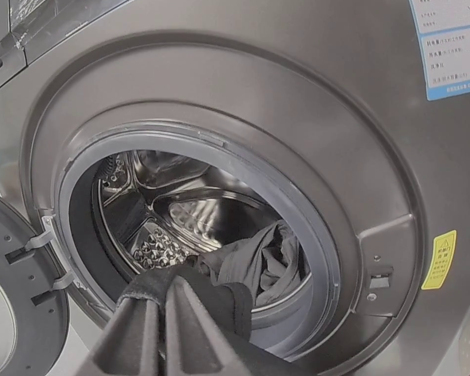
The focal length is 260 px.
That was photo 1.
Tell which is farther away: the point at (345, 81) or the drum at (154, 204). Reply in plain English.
The farther one is the drum at (154, 204).
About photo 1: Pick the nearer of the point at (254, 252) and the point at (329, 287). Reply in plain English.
Looks like the point at (329, 287).
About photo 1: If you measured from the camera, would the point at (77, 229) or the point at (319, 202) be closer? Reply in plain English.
Looks like the point at (319, 202).
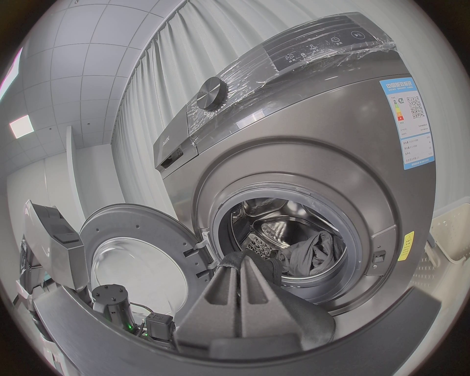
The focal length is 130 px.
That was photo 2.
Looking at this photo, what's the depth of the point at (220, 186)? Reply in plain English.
Depth: 26.0 centimeters.
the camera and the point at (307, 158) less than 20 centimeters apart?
Yes
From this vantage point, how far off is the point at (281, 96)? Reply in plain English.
Looks like 13.8 centimeters.
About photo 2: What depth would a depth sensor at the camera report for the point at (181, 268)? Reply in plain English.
It's about 29.6 centimeters away.
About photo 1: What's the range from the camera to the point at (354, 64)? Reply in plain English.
About 14.1 centimeters.
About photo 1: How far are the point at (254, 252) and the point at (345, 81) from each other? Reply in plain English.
That's roughly 35.6 centimeters.
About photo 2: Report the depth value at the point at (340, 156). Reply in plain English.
It's roughly 12.8 centimeters from the lens.
